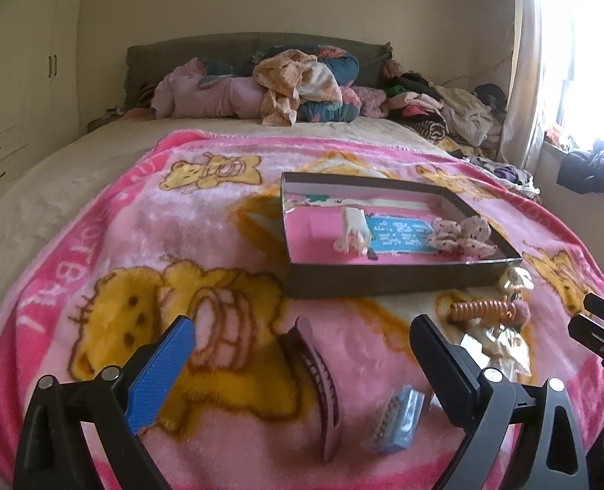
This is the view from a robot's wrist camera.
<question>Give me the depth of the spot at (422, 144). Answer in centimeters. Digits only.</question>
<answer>101.3</answer>
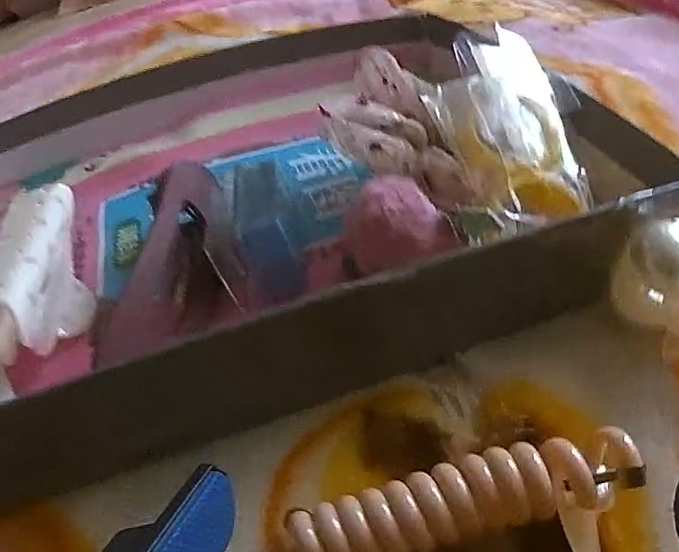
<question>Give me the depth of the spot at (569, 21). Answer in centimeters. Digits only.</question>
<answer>41.7</answer>
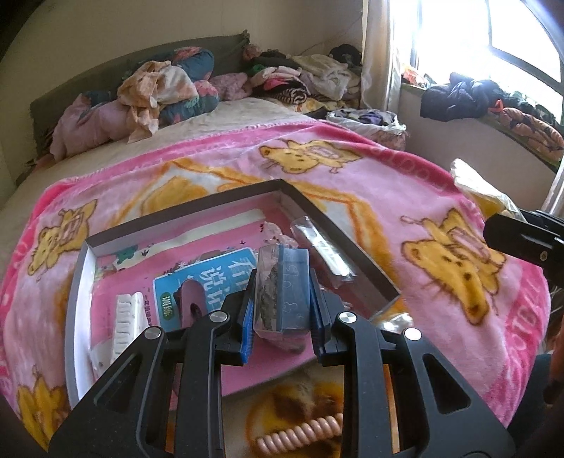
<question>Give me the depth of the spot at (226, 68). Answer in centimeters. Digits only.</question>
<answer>143.0</answer>
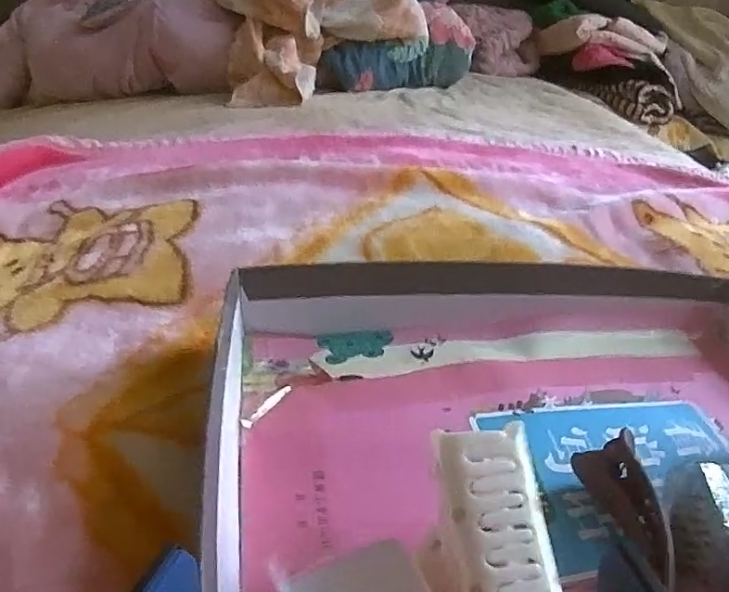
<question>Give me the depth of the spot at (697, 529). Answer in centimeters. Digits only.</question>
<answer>15.2</answer>
